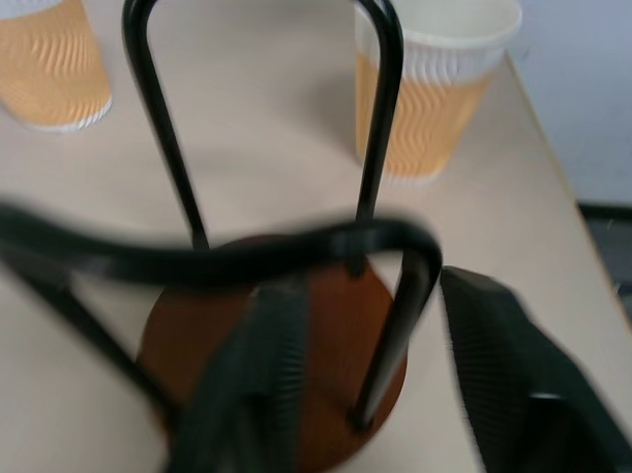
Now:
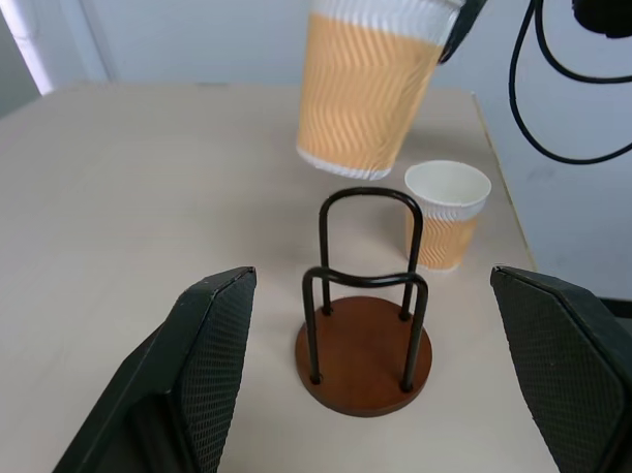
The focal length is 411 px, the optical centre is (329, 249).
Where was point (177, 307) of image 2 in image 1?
on the gripper
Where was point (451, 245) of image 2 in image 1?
[438, 134]
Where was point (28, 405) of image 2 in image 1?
out of view
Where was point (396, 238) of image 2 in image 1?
[339, 125]
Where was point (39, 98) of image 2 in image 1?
out of view
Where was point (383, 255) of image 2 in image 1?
[316, 155]
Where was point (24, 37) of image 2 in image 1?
out of view
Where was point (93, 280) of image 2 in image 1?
out of view
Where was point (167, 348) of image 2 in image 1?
on the gripper
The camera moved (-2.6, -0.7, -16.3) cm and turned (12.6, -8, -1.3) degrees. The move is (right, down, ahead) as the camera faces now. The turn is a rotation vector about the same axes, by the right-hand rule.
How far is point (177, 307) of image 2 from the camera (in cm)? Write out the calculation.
In image 1: it moves with the camera, so can't triangulate
Depth by eye ~ 7.4 cm
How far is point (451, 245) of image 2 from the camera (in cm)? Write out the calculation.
In image 1: (438, 134)
Lens distortion: small
With the camera's turn undone = (438, 134) rotated by (-12.6, 8, 1.3) degrees = (499, 227)
Disparity in x = 499 - 451 = 48 px
Pixels from centre = 499 - 329 = 170 px
Depth = (focal length * move right - pixels from centre * move ahead) / disparity = (411 * (-2.6) - 170 * (-16.3)) / 48 = (-1068.6 - (-2771)) / 48 = 1702.4 / 48 = 35.5 cm
